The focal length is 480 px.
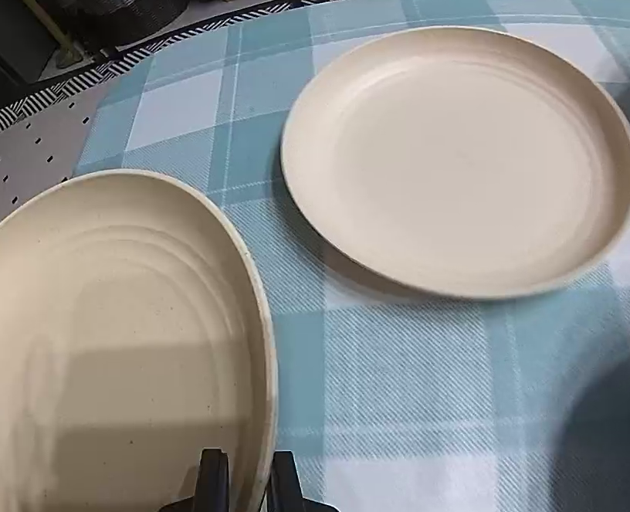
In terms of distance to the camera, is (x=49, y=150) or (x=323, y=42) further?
(x=49, y=150)

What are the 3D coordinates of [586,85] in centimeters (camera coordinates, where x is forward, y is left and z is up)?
(22.1, -15.2, 10.1)

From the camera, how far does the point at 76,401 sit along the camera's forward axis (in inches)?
5.31

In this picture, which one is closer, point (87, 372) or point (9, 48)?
point (87, 372)

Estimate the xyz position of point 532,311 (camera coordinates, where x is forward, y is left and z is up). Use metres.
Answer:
(0.184, -0.092, -0.019)

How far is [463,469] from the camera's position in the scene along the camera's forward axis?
0.158 m

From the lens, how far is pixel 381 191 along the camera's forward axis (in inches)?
9.09

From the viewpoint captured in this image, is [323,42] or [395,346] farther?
[323,42]

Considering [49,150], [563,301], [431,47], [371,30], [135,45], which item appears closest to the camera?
[563,301]

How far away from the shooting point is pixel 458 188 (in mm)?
222

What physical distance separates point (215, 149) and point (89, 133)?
0.129m

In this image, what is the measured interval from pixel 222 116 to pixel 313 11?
12.7cm

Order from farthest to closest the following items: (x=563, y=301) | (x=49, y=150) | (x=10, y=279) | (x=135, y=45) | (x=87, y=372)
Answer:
(x=135, y=45) > (x=49, y=150) > (x=563, y=301) > (x=10, y=279) > (x=87, y=372)

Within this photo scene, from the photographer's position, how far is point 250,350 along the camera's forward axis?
126 millimetres

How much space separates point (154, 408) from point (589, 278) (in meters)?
0.182

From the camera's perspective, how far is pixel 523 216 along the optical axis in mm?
206

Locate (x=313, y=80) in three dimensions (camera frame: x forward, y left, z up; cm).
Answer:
(26.2, -0.2, 10.2)

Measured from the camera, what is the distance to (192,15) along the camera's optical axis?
130.4cm

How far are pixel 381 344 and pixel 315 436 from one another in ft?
0.151

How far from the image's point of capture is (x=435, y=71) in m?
0.269

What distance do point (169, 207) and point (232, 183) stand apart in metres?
0.108

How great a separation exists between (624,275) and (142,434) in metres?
0.204

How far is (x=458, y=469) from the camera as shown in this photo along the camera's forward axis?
0.159 metres
